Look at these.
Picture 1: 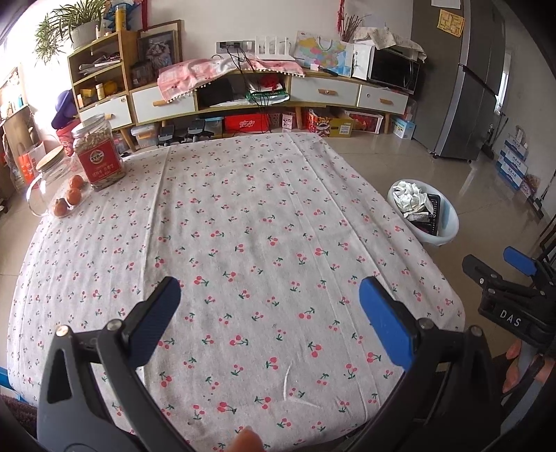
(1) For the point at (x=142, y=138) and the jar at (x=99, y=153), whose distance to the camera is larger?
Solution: the point at (x=142, y=138)
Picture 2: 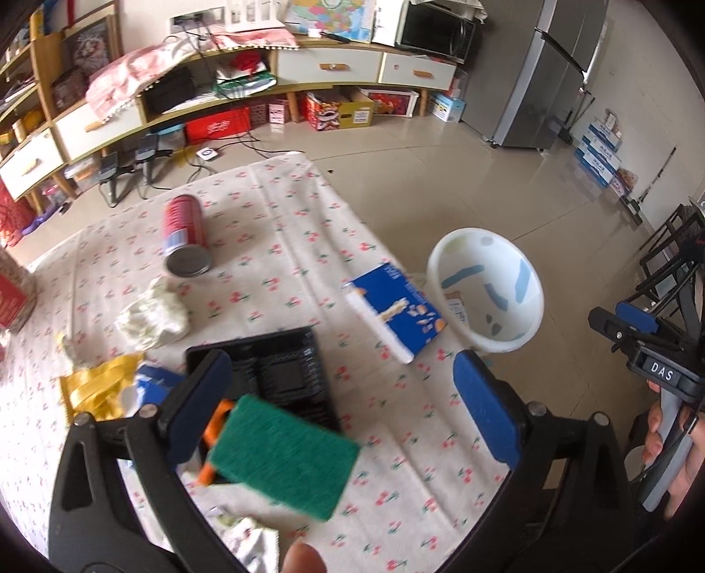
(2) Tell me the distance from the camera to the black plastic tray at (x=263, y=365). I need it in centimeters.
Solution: 22.1 centimetres
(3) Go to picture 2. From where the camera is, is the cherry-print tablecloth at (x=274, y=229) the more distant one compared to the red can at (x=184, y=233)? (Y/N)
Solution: Y
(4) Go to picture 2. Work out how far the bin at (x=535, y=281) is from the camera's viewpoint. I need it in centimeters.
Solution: 32.9 centimetres
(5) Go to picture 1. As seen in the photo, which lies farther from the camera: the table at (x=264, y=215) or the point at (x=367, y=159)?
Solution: the point at (x=367, y=159)
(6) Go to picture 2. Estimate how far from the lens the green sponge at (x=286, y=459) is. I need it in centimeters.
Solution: 13.6 centimetres
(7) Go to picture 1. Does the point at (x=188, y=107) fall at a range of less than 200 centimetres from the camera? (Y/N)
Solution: Y
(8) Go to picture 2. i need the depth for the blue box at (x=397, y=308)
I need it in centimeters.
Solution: 24.7 centimetres
